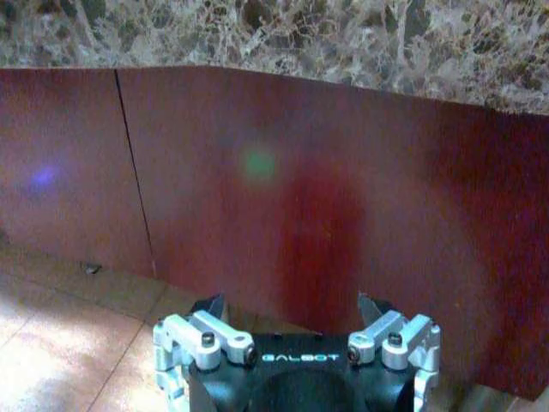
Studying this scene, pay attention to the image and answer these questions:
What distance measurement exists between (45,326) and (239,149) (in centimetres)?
78.1

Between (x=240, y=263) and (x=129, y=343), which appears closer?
(x=240, y=263)

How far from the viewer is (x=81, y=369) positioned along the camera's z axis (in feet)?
2.413

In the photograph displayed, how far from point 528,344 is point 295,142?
0.473m

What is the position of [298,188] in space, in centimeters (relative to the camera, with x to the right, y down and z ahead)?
(3.7, -3.0, 46.8)

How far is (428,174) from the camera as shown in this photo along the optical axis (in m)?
0.403

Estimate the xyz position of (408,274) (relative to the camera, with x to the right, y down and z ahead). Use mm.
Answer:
(227, 80, 480)

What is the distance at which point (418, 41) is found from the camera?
0.284m

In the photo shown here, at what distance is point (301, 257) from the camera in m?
0.526

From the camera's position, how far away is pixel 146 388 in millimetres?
713

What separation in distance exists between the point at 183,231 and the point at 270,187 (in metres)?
0.217

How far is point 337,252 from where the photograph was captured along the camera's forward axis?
1.642ft

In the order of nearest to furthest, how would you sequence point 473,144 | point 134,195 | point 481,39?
point 481,39
point 473,144
point 134,195

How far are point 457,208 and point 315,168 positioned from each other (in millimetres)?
215

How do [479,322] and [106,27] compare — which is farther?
[479,322]

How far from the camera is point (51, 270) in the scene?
958 mm

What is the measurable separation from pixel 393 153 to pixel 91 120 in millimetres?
534

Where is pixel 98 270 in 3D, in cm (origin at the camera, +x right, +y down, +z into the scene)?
(-62.0, 15.3, 96.6)

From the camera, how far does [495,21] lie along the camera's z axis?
26.0cm

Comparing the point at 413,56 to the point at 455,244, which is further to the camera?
the point at 455,244

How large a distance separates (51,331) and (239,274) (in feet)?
2.085

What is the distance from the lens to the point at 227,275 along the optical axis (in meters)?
0.597

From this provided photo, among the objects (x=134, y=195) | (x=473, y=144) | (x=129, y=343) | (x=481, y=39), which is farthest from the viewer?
(x=129, y=343)
